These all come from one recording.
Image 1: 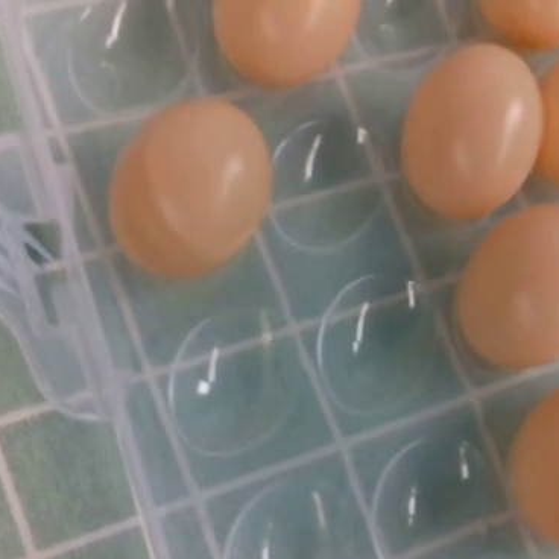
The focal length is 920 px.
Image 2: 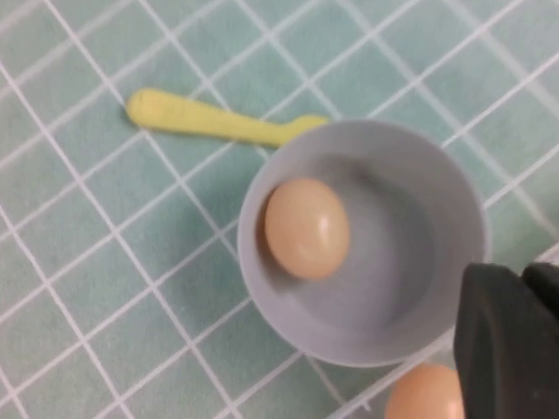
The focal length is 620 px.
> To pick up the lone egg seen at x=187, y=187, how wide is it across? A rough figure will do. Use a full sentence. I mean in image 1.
A grasp on the lone egg seen at x=187, y=187 requires a jaw opening of about 44 mm.
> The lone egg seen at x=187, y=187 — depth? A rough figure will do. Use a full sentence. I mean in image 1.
The lone egg seen at x=187, y=187 lies at roughly 262 mm from the camera.
